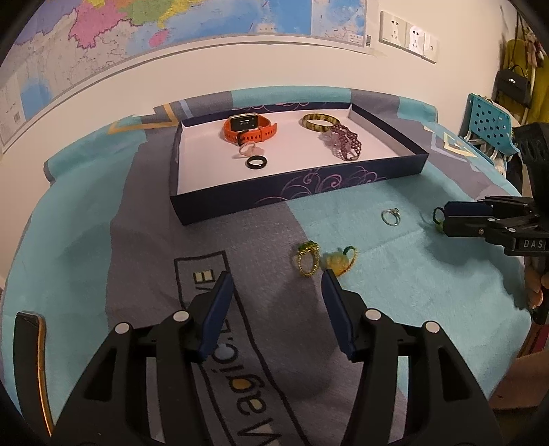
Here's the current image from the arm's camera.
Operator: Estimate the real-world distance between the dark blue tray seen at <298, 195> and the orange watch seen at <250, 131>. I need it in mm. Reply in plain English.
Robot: The distance is about 116 mm.
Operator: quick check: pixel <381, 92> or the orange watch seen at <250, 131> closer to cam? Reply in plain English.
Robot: The orange watch seen at <250, 131>.
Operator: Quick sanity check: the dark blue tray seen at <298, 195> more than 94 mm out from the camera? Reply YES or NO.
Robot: YES.
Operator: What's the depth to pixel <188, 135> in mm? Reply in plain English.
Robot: Roughly 273 mm from the viewpoint.
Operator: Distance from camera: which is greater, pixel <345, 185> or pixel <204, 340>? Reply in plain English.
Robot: The farther one is pixel <345, 185>.
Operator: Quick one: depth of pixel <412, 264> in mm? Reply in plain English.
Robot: I'd estimate 142 mm.
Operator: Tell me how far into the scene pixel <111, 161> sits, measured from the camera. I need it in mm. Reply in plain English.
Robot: 259 mm, roughly.
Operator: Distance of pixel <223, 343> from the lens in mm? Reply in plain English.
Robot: 102 mm, roughly.
